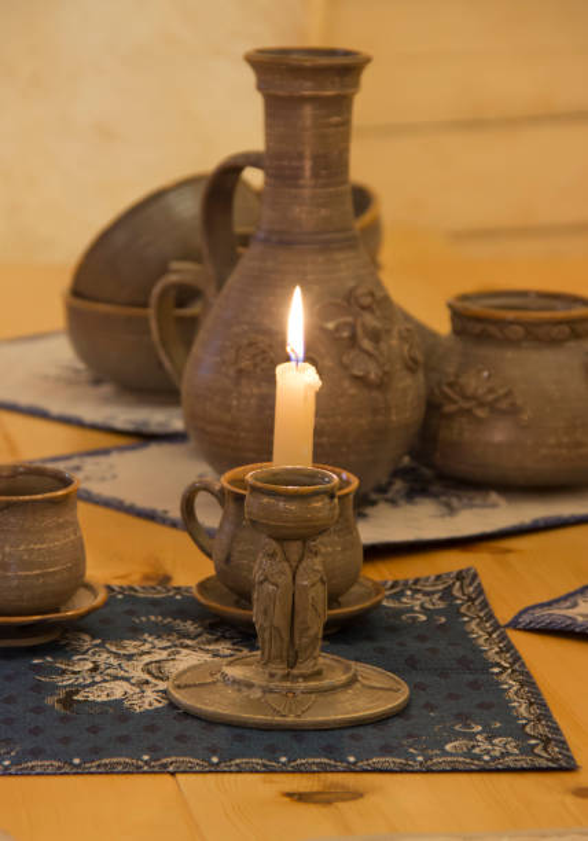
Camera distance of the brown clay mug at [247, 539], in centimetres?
125.4

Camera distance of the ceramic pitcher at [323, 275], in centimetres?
146.3

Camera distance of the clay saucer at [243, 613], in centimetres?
125.7

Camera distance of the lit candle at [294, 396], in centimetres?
122.0

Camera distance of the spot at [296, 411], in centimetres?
121.9

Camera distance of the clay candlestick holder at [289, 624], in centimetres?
114.8

